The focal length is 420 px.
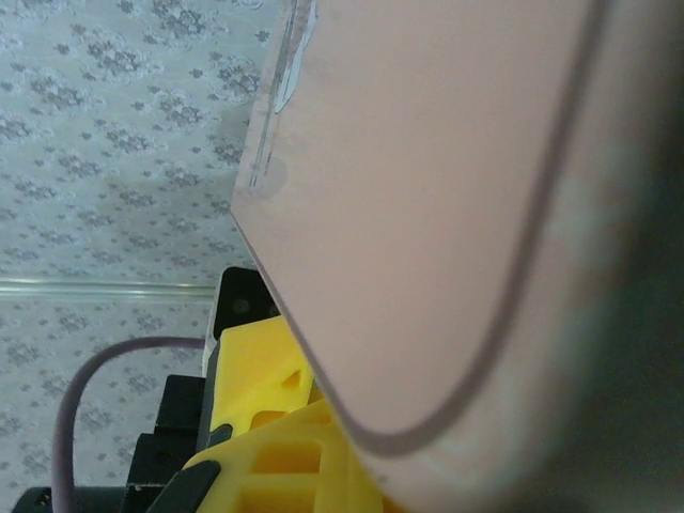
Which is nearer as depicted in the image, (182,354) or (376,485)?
(376,485)

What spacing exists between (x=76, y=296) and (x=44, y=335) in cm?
8.4

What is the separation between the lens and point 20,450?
0.640 metres

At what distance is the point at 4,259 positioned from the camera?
70.5 centimetres

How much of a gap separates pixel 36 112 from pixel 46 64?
73 millimetres

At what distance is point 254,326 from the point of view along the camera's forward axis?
134 mm

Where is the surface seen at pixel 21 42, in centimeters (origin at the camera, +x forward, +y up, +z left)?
(41.6, 21.6, 32.3)

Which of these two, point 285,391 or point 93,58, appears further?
point 93,58

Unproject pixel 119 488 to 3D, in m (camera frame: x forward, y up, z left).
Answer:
(0.205, -0.115, 0.111)

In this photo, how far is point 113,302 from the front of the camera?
0.798 metres

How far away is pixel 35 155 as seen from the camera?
53.3 centimetres

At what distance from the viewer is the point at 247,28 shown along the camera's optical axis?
0.427 metres

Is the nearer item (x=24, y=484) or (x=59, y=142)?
(x=59, y=142)

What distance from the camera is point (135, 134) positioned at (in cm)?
52.3

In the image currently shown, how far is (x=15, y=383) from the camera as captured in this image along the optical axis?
68.4cm

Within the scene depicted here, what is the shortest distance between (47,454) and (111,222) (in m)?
0.376

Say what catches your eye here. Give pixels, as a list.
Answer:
- purple cable (92, 366)

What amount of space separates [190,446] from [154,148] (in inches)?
18.98
